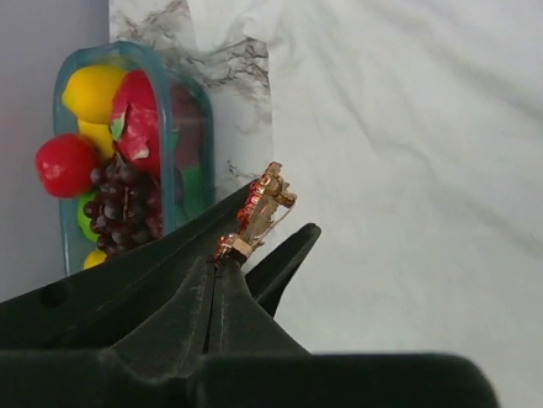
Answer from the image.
Please report the distance between the lens and the spot at pixel <490, 358>.
[A] 1705mm
[B] 1007mm
[C] 595mm
[D] 351mm
Answer:
D
Please report the distance between the lens and the spot at pixel <207, 133>.
[A] 1222mm
[B] 516mm
[C] 794mm
[D] 1882mm
Answer:
B
Please report the distance between the lens and the spot at pixel <1, 74>.
[A] 584mm
[B] 137mm
[C] 223mm
[D] 360mm
Answer:
A
Please report the distance between the lens and the spot at pixel <43, 335>.
[A] 136mm
[B] 629mm
[C] 378mm
[D] 227mm
Answer:
A
Please report the distance between the lens and the spot at pixel <92, 148>.
[A] 1064mm
[B] 571mm
[C] 1984mm
[D] 3699mm
Answer:
B
Please report the distance between the lens and the spot at pixel <281, 250>.
[A] 274mm
[B] 163mm
Answer:
B
